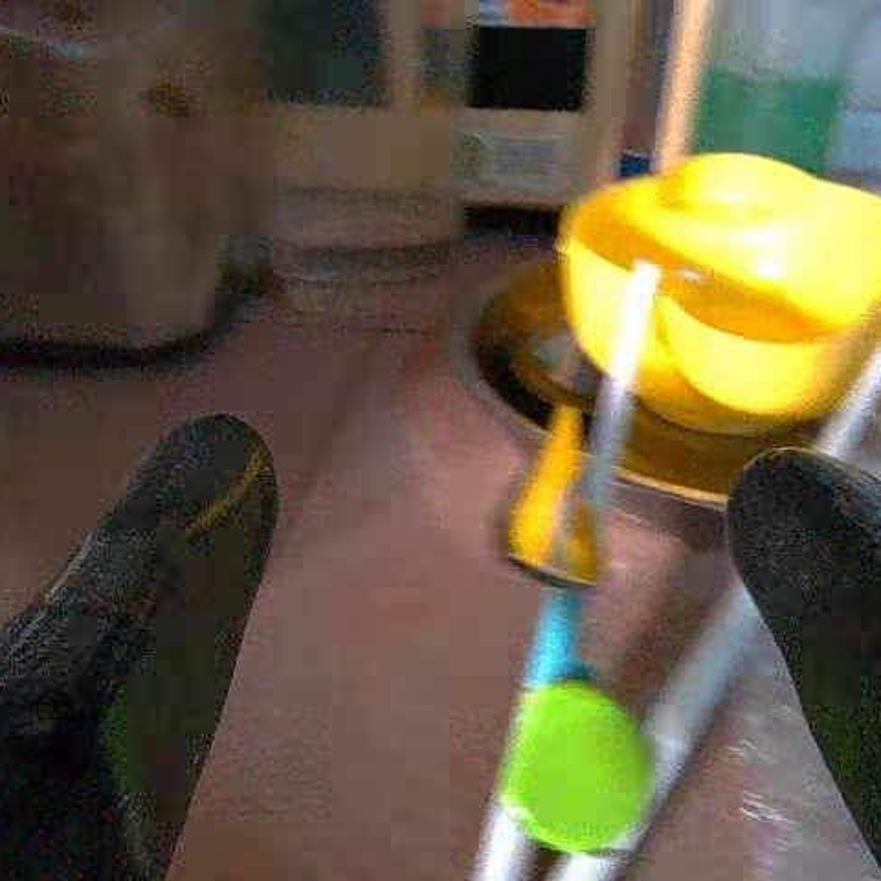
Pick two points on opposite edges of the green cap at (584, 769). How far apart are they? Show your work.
True size ≈ 2.5 cm
Endpoints: (509, 749), (650, 788)
Size in the image = √((650 - 509)² + (788 - 749)²) = 146 px
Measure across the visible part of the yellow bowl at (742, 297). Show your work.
True size ≈ 9.4 cm
Endpoints: (560, 234), (875, 344)
Size in the image = √((875 - 560)² + (344 - 234)²) = 334 px
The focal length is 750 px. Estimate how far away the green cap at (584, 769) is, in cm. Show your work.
Distance = focal length · true size / size in the image = 750 · 2.5 / 146 = 12.8 cm
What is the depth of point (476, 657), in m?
0.171
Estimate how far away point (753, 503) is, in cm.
9.8
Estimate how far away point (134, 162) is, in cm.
23.2
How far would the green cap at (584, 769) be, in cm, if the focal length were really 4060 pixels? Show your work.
Distance = focal length · true size / size in the image = 4060 · 2.5 / 146 = 69.5 cm
